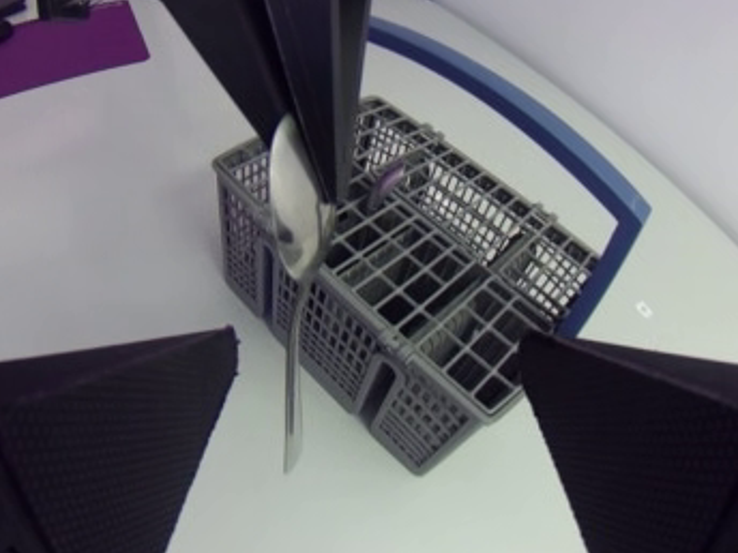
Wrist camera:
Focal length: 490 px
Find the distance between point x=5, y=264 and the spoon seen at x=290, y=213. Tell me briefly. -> Approximately 0.357 m.
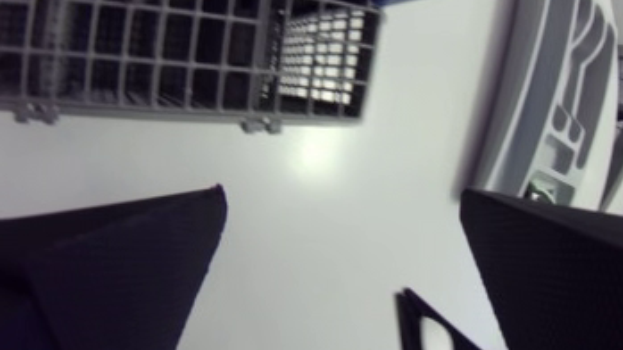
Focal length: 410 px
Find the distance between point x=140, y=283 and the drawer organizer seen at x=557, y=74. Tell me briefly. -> Approximately 0.529 m.
